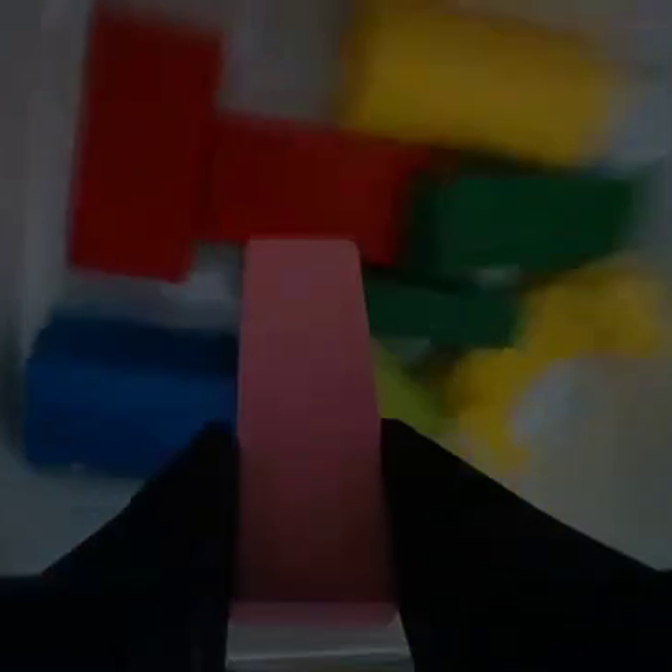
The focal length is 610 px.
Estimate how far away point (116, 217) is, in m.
0.144
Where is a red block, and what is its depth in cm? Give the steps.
Pixel: (152, 84)
Opposite edges: (80, 137), (210, 153)
Span in the image = √((210 − 80)² + (153 − 137)²) = 131 px
True span ≈ 3.0 cm
Distance from the camera = focal length × true span ÷ span in the image = 610 × 3.0 ÷ 131 = 14.0 cm
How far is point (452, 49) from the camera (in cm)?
13.8
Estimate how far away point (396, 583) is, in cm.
8.1
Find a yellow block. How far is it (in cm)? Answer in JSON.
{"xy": [467, 83], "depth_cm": 14.2}
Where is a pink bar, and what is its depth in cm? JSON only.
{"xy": [314, 521], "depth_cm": 8.5}
